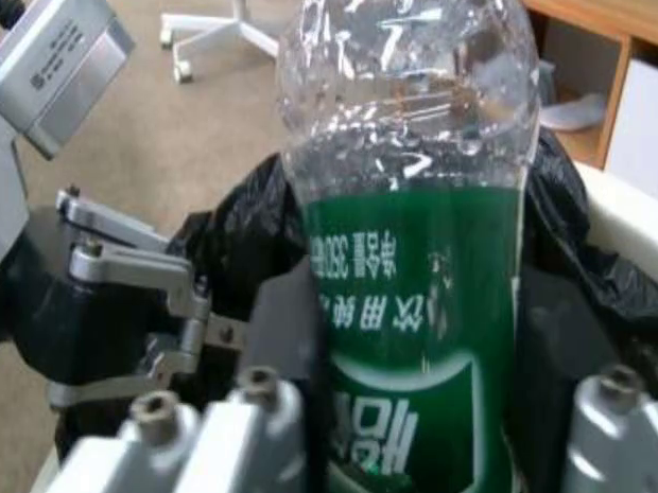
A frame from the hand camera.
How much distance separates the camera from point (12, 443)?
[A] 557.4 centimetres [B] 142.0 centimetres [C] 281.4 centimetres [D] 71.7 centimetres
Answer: D
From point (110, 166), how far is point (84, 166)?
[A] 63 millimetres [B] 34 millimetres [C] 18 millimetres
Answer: A
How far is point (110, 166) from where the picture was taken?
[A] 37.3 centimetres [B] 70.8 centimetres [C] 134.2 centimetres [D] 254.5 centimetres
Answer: C
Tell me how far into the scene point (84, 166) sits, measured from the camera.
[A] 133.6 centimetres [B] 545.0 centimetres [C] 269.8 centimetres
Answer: A
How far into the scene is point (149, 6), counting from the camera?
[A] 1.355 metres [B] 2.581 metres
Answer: B
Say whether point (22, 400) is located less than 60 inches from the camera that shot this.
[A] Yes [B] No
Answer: A
